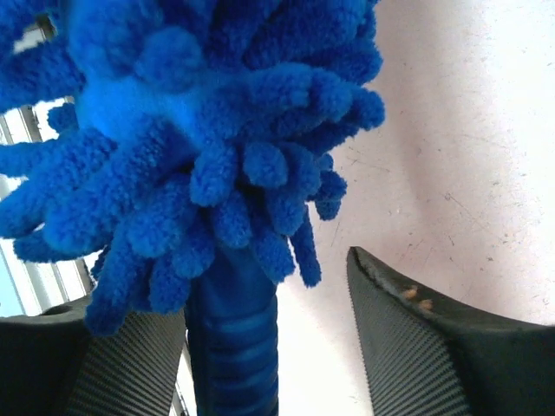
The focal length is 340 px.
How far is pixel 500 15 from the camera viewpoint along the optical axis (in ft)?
0.773

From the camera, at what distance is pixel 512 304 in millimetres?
245

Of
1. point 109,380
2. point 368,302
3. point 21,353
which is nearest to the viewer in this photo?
point 21,353

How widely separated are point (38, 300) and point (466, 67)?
0.330 meters

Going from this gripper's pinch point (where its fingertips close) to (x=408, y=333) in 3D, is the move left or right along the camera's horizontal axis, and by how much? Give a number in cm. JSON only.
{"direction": "right", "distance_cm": 3.2}

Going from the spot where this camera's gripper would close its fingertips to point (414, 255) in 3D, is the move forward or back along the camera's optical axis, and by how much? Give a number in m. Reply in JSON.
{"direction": "forward", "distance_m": 0.090}

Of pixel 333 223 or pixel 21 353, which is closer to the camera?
pixel 21 353

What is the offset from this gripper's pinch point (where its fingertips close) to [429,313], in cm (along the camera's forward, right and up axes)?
(-7.3, 3.6, -0.5)

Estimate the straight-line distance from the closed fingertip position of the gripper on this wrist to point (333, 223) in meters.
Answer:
0.096

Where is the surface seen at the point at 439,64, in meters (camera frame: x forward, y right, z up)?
(0.235, 0.112, 0.101)

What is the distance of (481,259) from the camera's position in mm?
243

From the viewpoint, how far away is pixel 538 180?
242mm

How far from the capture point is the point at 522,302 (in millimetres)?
246

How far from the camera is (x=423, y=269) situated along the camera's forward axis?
24.1 cm

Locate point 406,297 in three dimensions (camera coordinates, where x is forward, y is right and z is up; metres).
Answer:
(0.088, 0.033, -0.022)

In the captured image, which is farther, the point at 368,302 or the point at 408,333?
the point at 368,302

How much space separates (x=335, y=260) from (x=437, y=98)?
0.132 meters

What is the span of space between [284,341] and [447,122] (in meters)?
0.190

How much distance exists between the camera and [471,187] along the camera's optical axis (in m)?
0.240

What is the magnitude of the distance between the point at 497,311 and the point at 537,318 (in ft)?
0.101

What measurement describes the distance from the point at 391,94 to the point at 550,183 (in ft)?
0.431

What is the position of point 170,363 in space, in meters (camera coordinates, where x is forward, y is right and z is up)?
(0.108, -0.034, -0.048)

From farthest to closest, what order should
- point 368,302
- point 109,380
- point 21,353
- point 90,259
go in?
1. point 90,259
2. point 368,302
3. point 109,380
4. point 21,353

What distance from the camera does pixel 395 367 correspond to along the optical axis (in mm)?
88

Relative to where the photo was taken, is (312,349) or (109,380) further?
(312,349)

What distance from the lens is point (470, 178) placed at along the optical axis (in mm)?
239

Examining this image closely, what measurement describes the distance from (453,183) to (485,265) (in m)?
0.063
